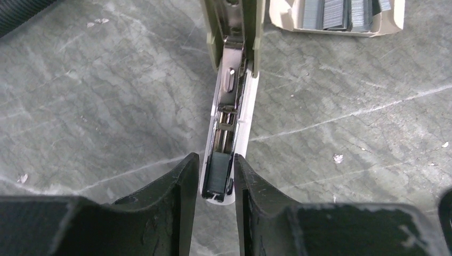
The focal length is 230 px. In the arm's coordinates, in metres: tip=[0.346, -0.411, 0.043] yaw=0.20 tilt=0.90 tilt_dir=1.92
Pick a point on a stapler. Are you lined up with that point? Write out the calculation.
Stapler: at (233, 16)
Where the gripper would land if it went straight down: (217, 155)
Offset right in the image ≈ 0.016 m
Offset up in the image ≈ 0.074 m
Image right, in the arm's axes = (cos(yaw), sin(yaw)) = (cos(0.20), sin(0.20)) = (0.980, 0.199)
Image up, in the arm's axes = (-sin(yaw), cos(yaw)) = (-0.199, 0.980)
Move = offset right × image right + offset up × image up = 0.016 × (0.980, 0.199) + 0.074 × (-0.199, 0.980) = (0.001, 0.076) m
New position = tip + move = (0.346, -0.411) + (0.001, 0.076) = (0.347, -0.335) m
Distance to move = √(0.001² + 0.076²) = 0.076 m
Lined up (within 0.02 m)? 0.076 ≥ 0.02, so no
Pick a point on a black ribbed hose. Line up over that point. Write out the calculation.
Black ribbed hose: at (13, 13)
Where the gripper would land if it went straight down: (217, 155)
Offset right in the image ≈ -0.166 m
Offset up in the image ≈ 0.108 m
Image right, in the arm's axes = (cos(yaw), sin(yaw)) = (cos(0.20), sin(0.20)) = (0.980, 0.199)
Image up, in the arm's axes = (-sin(yaw), cos(yaw)) = (-0.199, 0.980)
Move = offset right × image right + offset up × image up = -0.166 × (0.980, 0.199) + 0.108 × (-0.199, 0.980) = (-0.184, 0.073) m
New position = tip + move = (0.346, -0.411) + (-0.184, 0.073) = (0.162, -0.338) m
Distance to move = √((-0.184)² + 0.073²) = 0.198 m
Lined up before moving (within 0.02 m)? 0.198 ≥ 0.02, so no
